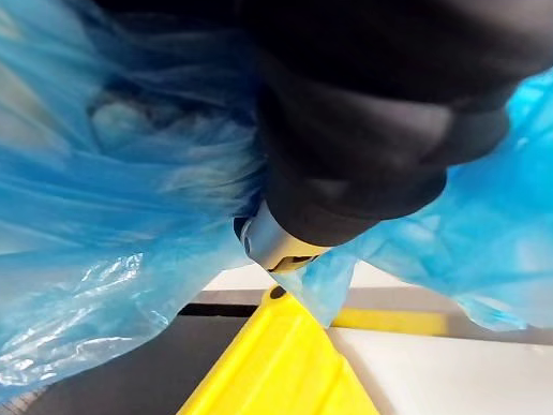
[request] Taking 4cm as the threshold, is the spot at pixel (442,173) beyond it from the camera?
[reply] yep
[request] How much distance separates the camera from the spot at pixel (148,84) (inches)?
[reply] 3.8in
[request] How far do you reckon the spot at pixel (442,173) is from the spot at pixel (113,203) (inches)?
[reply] 4.3in
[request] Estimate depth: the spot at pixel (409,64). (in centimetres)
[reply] 5.3cm
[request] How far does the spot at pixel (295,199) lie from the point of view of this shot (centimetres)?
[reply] 9.4cm
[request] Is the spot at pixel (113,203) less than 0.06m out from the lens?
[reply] nope
